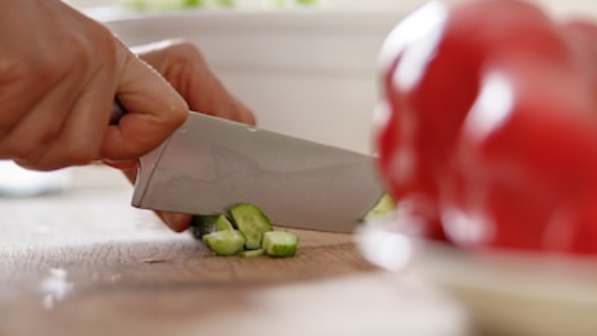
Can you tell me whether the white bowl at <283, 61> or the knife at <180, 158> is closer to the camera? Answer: the knife
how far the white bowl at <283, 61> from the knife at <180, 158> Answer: around 24.6 centimetres
